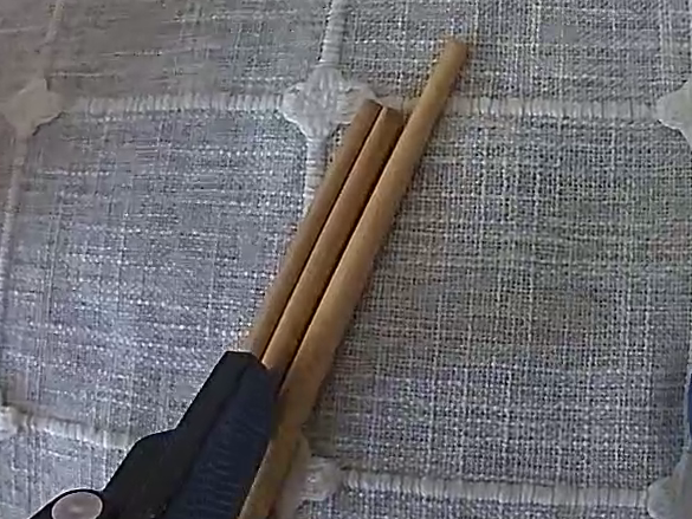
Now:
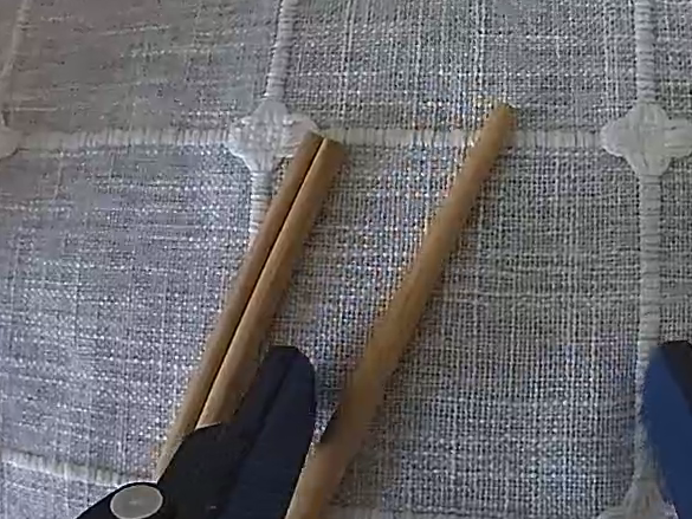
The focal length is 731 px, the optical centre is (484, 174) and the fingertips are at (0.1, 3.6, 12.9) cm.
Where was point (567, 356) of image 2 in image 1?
[620, 324]
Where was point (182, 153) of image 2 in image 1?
[234, 117]
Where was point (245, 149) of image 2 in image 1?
[300, 115]
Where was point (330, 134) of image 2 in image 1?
[388, 102]
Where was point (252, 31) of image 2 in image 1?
out of view
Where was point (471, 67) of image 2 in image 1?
[528, 38]
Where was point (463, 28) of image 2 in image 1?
[519, 0]
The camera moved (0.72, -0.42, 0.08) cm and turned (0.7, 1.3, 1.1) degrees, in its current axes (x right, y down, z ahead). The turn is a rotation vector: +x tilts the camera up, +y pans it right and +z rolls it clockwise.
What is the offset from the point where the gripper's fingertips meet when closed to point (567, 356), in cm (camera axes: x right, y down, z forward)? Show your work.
In image 1: (620, 324)
Lens distortion: small
Without the rotation = (620, 324) rotated by (-0.7, -1.3, -1.1) degrees = (606, 330)
Disparity in x = 606 - 567 = 39 px
Pixels from centre = 606 - 484 = 122 px
Depth = (focal length × move right - pixels from centre × move ahead) / disparity = (731 × 0.72 - 122 × 0.08) / 39 = (526.32 - 9.76) / 39 = 516.56 / 39 = 13.2 cm
Right of the camera = (x - centre x) × depth / focal length = (567 - 484) × 13.2 / 731 = 1.5 cm
Down from the camera = (y - centre y) × depth / focal length = (356 - 174) × 13.2 / 731 = 3.3 cm
From the fingertips = (right, down, depth) - fingertips = (1.5, 3.3, 13.2) - (0.1, 3.6, 12.9) = (1.4, -0.3, 0.3) cm
Between the fingers? yes
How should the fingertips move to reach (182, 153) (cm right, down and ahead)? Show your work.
In image 1: (234, 117)
Lens distortion: too large to triangulate
Depth by eye ≈ 13.7 cm
Right of the camera ≈ -6.0 cm
Down from the camera ≈ -0.4 cm
From the fingertips = (right, down, depth) - fingertips = (-6.0, -0.4, 13.7) - (0.1, 3.6, 12.9) = (-6.1, -4.0, 0.8) cm
Between the fingers? no
